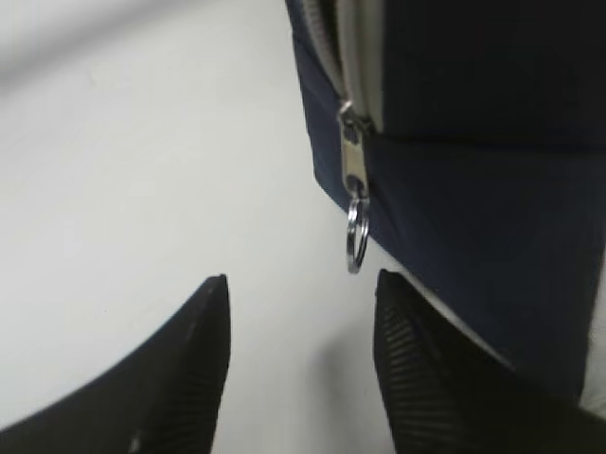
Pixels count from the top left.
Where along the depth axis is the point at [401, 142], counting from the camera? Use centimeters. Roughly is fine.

~11 cm.

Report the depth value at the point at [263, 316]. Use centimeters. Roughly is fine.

~20 cm.

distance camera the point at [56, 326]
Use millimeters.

~224 mm.

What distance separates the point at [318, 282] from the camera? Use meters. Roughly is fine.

~0.21 m.

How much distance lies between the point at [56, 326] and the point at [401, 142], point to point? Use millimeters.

~195 mm.

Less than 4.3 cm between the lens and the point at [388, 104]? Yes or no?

No.

